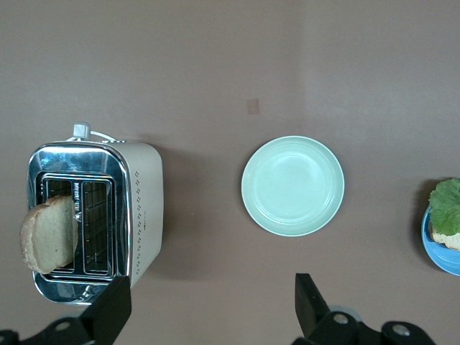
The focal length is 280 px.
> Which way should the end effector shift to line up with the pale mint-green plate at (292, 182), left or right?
Right
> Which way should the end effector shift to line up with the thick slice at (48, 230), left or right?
Left
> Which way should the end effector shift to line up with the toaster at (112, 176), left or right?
Left
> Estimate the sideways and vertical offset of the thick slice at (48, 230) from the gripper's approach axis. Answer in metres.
Left 0.243 metres, then down 0.032 metres
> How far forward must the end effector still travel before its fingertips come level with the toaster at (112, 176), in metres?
Approximately 0.229 metres
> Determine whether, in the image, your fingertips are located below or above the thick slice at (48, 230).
Below
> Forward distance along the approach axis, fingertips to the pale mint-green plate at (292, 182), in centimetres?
Approximately 39.3 centimetres
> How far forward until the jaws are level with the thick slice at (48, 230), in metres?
Approximately 0.214 metres
